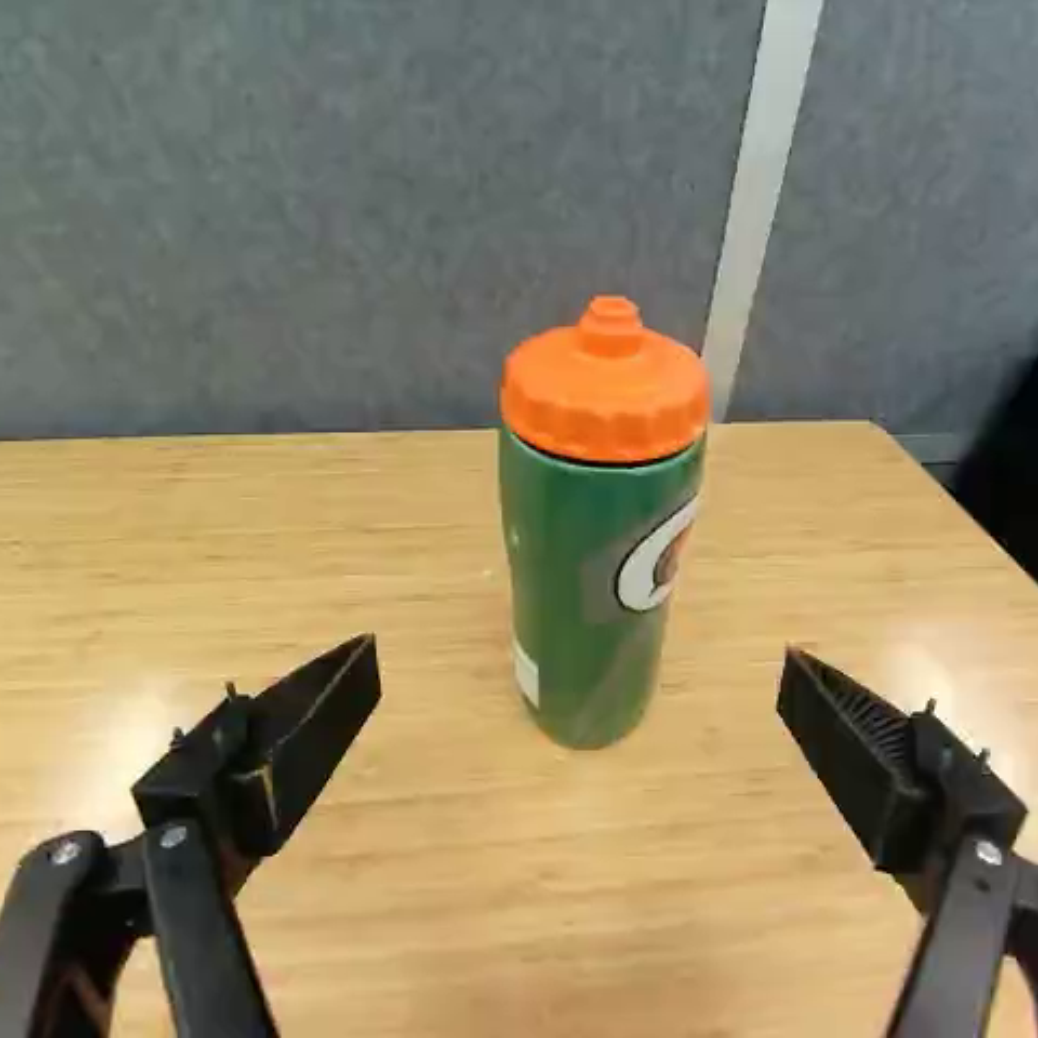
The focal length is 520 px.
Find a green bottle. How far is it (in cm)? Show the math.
Pixel: (569, 530)
Edge pixels: (501, 518), (691, 526)
Apparent size = √((691 - 501)² + (526 - 518)²) = 190 px
True size ≈ 7.1 cm
Depth = focal length · true size / apparent size = 520 · 7.1 / 190 = 19.4 cm
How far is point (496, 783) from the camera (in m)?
0.266
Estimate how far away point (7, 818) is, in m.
0.242
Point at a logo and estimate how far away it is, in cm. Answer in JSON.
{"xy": [654, 561], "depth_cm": 19.2}
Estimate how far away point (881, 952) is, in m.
0.218
